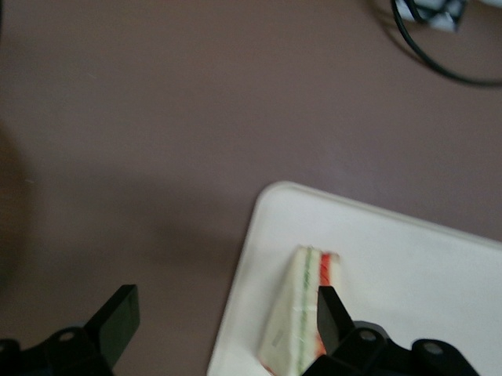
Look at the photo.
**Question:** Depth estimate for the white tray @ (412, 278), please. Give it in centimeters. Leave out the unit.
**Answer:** 35.3

